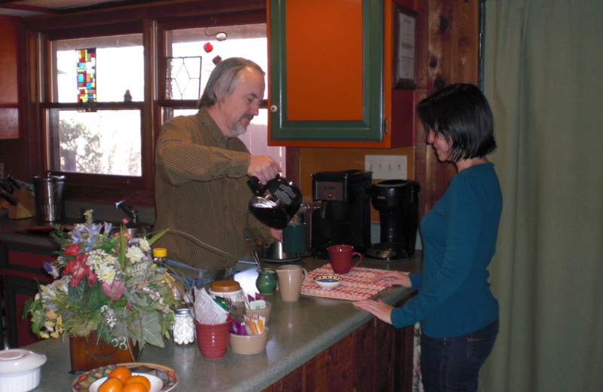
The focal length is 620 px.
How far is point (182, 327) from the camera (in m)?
1.607
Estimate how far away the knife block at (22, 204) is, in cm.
409.8
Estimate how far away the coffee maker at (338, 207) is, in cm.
283.2
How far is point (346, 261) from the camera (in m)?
2.445
